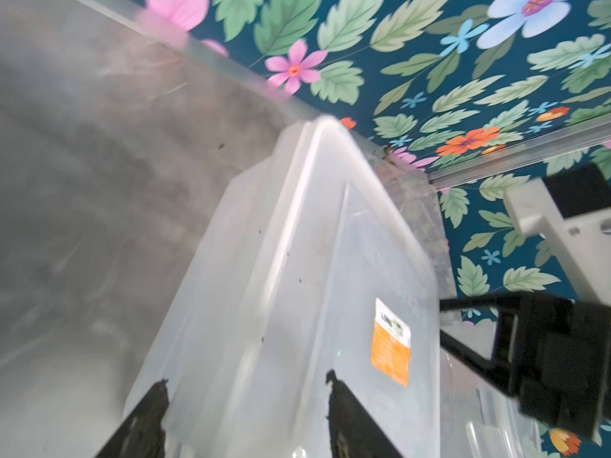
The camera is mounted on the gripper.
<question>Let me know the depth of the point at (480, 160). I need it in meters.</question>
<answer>Roughly 0.59 meters.</answer>
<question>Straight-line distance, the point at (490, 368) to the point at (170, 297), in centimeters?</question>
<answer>It comes to 20 centimeters.</answer>
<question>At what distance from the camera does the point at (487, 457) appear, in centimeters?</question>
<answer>I'd estimate 30 centimeters.</answer>
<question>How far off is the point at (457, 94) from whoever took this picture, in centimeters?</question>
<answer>The depth is 39 centimeters.</answer>
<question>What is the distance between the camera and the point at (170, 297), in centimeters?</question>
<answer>The depth is 15 centimeters.</answer>
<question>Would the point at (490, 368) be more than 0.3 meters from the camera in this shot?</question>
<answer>no</answer>
